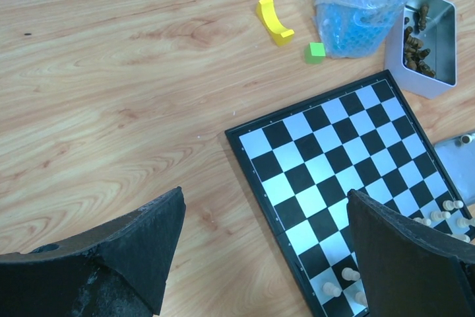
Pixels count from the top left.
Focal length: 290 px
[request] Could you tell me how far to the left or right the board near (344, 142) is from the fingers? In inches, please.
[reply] Just about 4.6 in to the right.
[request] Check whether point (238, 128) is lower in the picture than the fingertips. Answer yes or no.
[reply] No.
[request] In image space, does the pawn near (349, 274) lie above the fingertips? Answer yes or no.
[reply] No.
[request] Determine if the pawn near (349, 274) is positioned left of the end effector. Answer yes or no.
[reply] No
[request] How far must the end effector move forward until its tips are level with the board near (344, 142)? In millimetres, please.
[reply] 219 mm forward.
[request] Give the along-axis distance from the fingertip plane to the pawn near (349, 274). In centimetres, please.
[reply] 4.2 cm.
